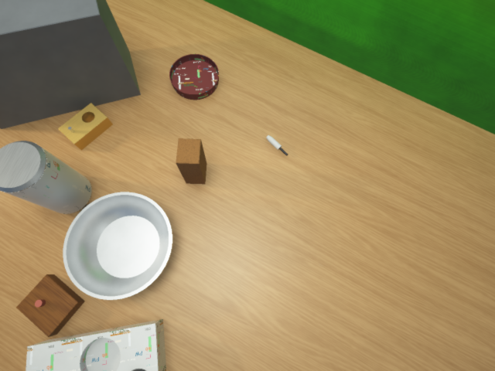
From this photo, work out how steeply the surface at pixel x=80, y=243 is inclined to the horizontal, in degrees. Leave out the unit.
57

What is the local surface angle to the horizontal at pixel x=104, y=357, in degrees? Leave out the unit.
0

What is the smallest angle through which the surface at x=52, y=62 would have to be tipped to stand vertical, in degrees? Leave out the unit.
0

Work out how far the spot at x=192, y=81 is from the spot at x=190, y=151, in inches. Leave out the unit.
8

